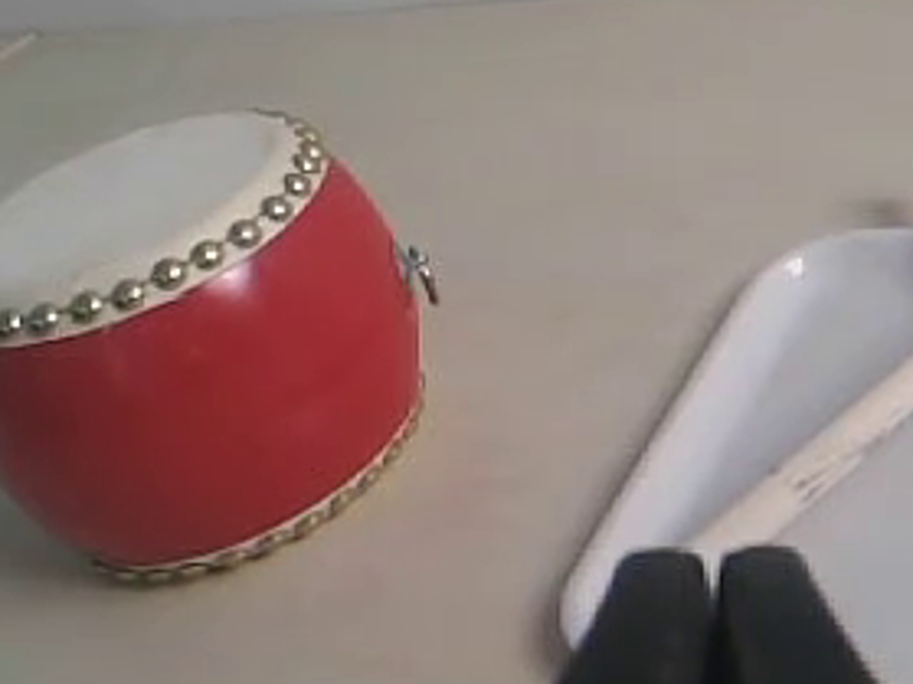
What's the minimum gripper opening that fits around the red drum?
Somewhere near 130mm.
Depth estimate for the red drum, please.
The depth is 439mm.
